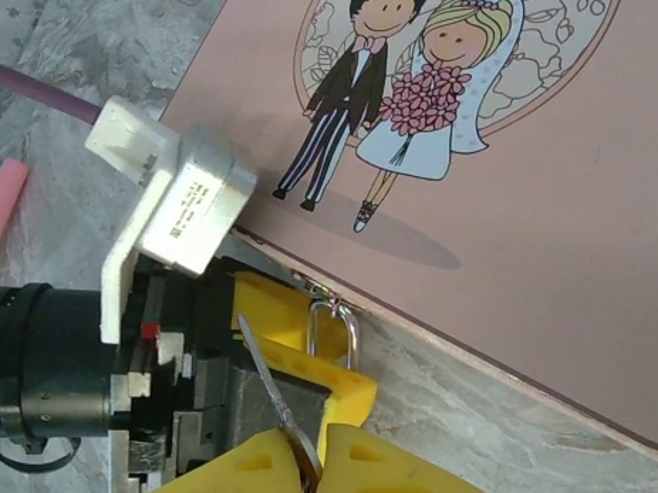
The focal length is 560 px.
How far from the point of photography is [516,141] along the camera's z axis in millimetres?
152

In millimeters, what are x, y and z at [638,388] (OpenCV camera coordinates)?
(66, 30, 120)

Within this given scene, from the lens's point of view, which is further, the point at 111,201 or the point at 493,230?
the point at 111,201

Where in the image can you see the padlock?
(331,333)

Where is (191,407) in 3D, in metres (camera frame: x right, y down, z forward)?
(-0.040, 0.047, 0.159)

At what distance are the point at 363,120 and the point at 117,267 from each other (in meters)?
0.089

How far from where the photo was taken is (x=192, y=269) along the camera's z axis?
6.18 inches

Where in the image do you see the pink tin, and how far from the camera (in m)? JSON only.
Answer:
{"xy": [527, 264], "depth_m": 0.141}

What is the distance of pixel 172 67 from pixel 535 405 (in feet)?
1.145

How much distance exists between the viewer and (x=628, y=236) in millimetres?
130

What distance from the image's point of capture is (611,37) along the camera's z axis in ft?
0.477

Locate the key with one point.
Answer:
(274,387)

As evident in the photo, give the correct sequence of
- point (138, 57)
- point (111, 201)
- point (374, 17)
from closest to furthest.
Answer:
point (374, 17)
point (111, 201)
point (138, 57)

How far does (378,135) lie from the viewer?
0.176 m

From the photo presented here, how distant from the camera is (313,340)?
21.5 centimetres

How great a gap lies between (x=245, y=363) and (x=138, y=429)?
0.136 feet

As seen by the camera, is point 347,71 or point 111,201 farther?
point 111,201

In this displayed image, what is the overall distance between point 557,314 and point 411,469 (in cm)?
7.4

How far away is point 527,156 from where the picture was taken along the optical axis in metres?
0.149

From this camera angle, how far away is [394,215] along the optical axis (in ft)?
0.545
